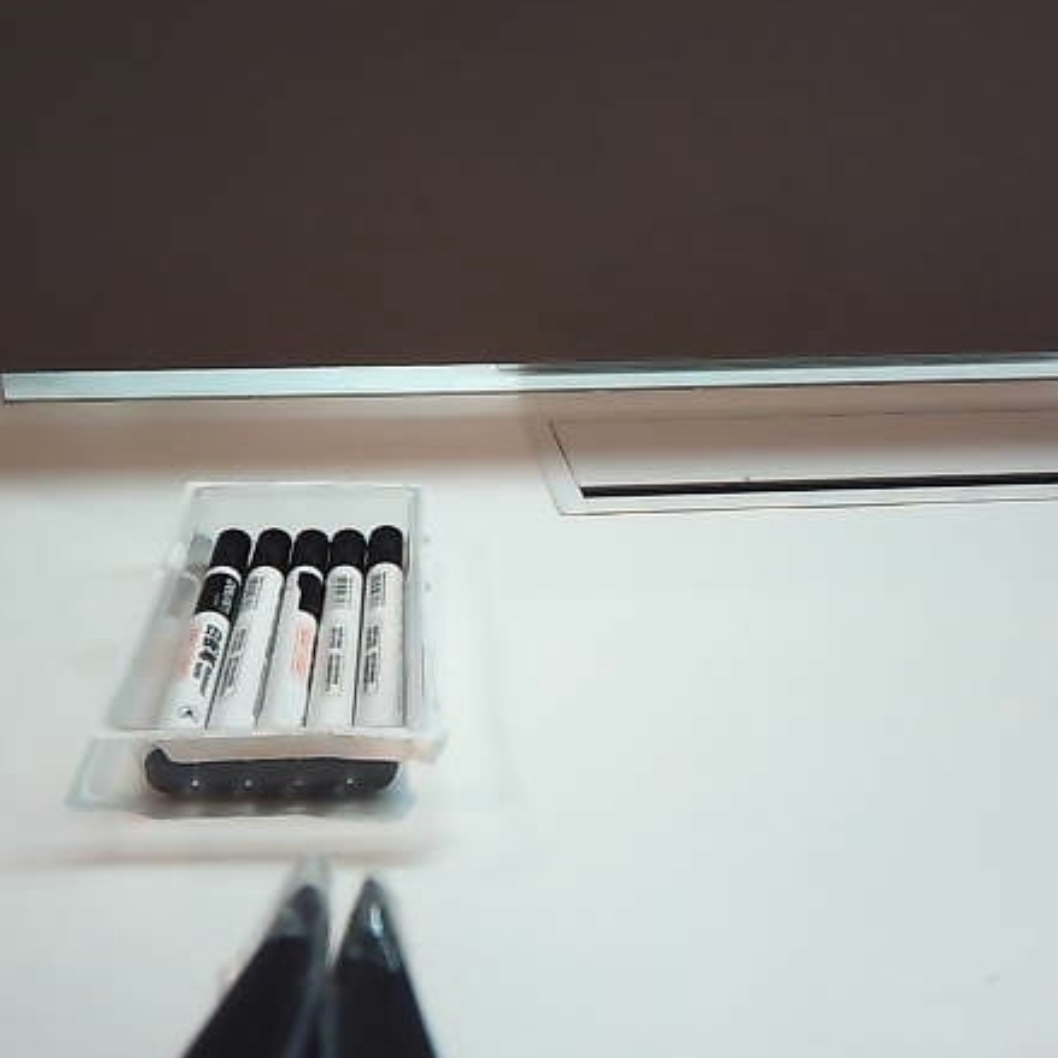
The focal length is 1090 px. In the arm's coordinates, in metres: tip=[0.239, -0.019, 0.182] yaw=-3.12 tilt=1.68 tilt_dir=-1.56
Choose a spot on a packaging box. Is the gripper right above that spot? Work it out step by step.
Packaging box: pixel (304, 497)
Spot straight below the gripper: below the image
Offset right in the image ≈ -0.054 m
Offset up in the image ≈ 0.376 m
Image right, in the arm's axes = (cos(yaw), sin(yaw)) = (cos(-3.12), sin(-3.12)) = (-1.000, -0.022)
Image up, in the arm's axes = (-sin(yaw), cos(yaw)) = (0.022, -1.000)
Move = offset right × image right + offset up × image up = -0.054 × (-1.000, -0.022) + 0.376 × (0.022, -1.000) = (0.062, -0.375) m
Goal = tip + move = (0.239, -0.019) + (0.062, -0.375) = (0.301, -0.394) m
Length of the move = √(0.062² + (-0.375)²) = 0.380 m
Lined up (within 0.02 m)? 0.380 ≥ 0.02, so no
